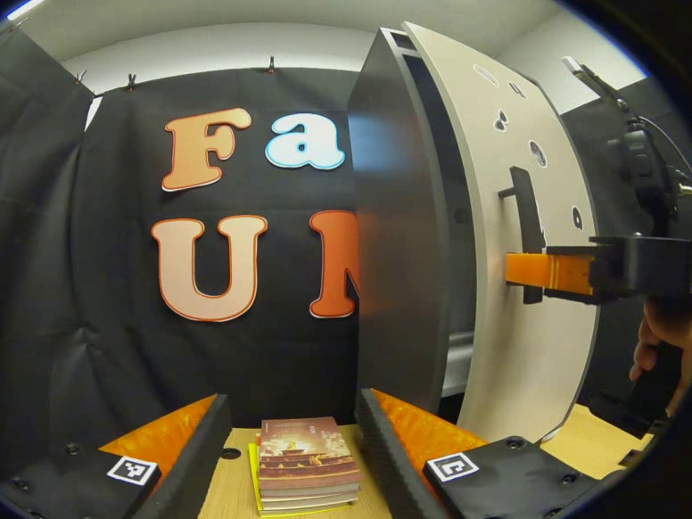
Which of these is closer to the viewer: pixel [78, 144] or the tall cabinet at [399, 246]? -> the tall cabinet at [399, 246]
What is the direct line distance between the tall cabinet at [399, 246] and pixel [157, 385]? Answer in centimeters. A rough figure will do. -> 73 centimeters
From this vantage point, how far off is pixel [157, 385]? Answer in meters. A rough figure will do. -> 0.58 meters
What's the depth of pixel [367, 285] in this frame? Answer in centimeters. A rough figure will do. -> 61 centimeters
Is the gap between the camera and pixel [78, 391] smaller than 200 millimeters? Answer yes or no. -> no
